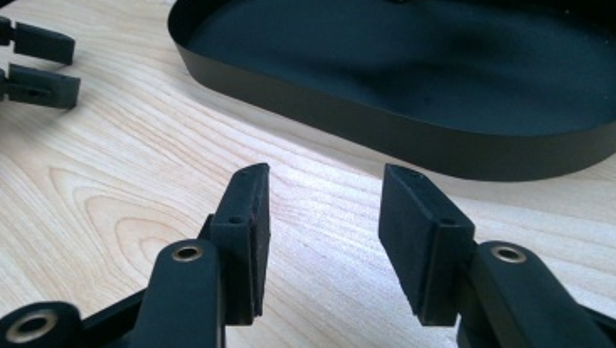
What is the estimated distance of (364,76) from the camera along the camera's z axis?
223mm

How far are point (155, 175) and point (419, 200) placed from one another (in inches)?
6.41

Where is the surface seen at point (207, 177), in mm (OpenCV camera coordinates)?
(-54, 2, 195)

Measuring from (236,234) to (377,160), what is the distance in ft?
0.405

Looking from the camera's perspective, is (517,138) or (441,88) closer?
(517,138)

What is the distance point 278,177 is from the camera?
0.187 m

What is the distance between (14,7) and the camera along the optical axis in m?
0.407

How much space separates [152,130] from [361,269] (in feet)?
0.517

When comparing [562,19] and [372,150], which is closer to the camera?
[372,150]

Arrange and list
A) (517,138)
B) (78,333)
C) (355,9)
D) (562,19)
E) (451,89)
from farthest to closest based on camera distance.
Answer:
(355,9)
(562,19)
(451,89)
(517,138)
(78,333)

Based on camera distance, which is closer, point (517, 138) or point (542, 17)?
point (517, 138)

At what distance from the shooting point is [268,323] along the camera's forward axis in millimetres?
141

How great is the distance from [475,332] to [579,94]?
169mm

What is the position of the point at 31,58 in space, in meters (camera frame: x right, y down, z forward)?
(-0.243, -0.102, 0.312)

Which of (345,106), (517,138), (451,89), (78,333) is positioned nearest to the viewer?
(78,333)

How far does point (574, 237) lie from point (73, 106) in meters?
0.304

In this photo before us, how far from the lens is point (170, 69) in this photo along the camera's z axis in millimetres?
269

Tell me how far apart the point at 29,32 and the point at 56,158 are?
124 mm

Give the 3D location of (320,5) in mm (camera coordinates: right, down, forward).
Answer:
(9, -130, 285)

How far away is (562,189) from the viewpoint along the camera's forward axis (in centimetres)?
15.8

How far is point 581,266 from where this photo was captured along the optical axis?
13.7 centimetres

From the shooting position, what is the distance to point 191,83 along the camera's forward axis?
0.253 metres

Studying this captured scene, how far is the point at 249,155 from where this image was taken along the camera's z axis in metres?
0.200
